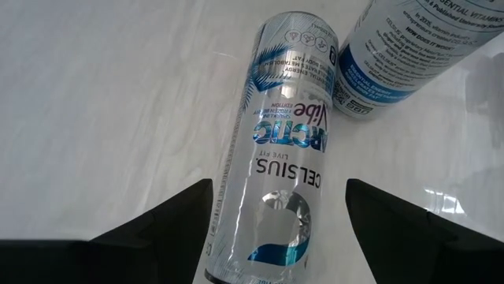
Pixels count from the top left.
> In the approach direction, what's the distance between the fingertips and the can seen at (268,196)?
About 0.3 in.
